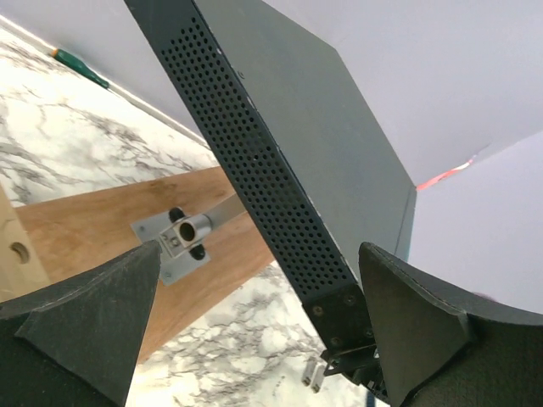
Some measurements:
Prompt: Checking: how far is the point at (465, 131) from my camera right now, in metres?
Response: 0.791 m

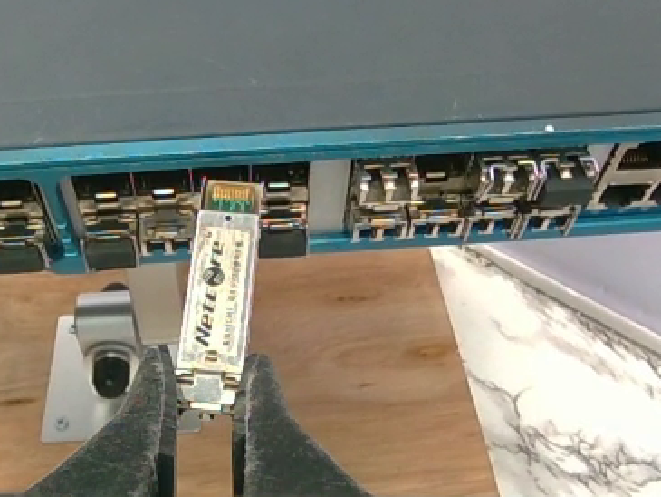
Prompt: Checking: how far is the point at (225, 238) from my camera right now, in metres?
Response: 0.147 m

